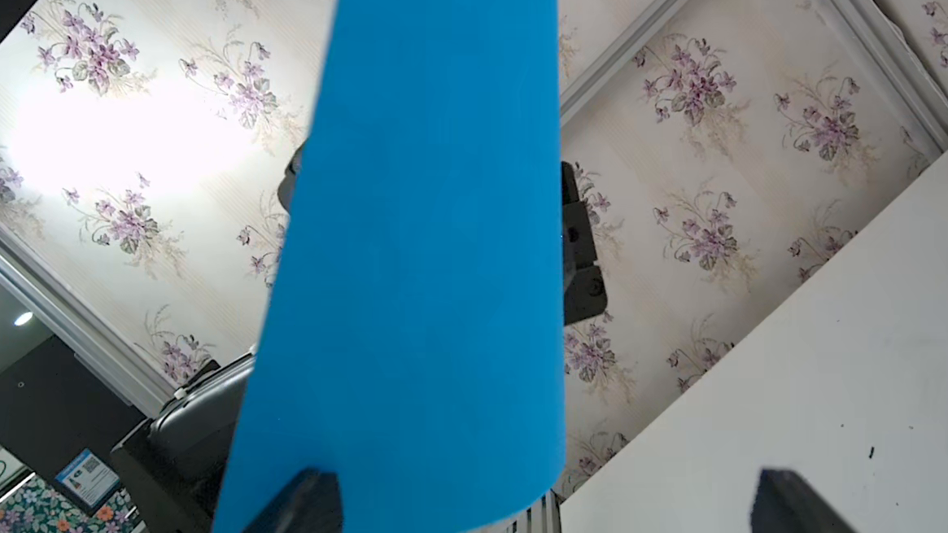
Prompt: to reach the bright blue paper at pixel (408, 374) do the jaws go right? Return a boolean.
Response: False

